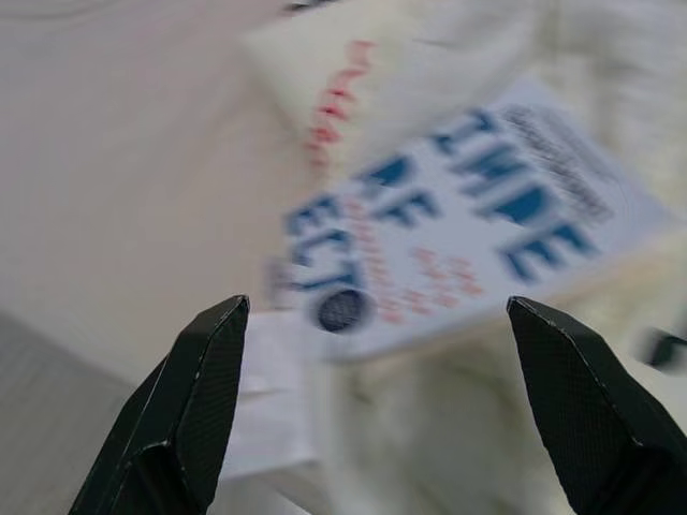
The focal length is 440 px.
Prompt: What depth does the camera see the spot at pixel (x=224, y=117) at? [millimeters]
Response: The distance between the lens and the spot at pixel (x=224, y=117) is 390 mm.

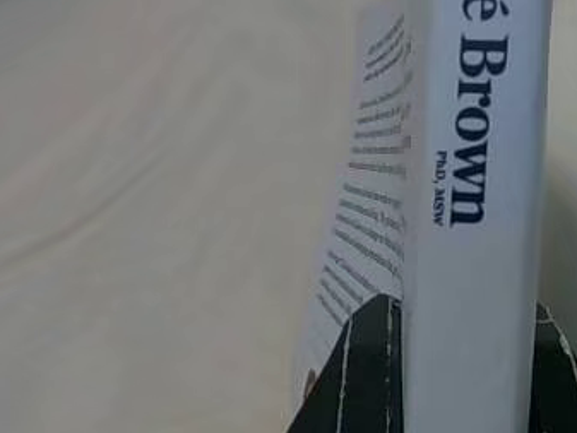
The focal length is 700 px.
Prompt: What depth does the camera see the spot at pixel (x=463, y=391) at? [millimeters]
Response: The distance between the lens and the spot at pixel (x=463, y=391) is 66 mm.

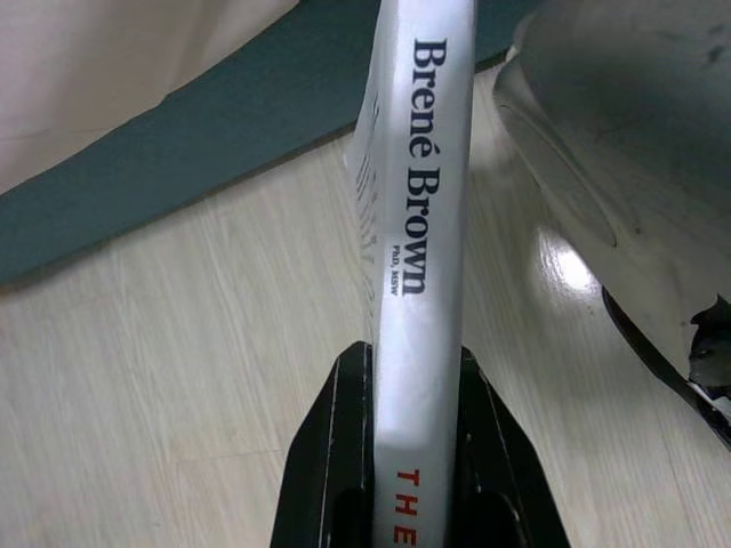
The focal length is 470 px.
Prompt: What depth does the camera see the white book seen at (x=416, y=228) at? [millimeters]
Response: The distance between the lens and the white book seen at (x=416, y=228) is 68 mm.

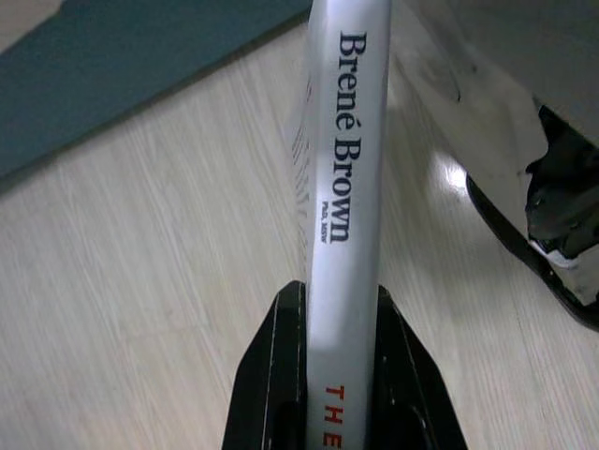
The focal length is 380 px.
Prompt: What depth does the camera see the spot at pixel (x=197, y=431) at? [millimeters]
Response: The distance between the lens and the spot at pixel (x=197, y=431) is 573 mm.

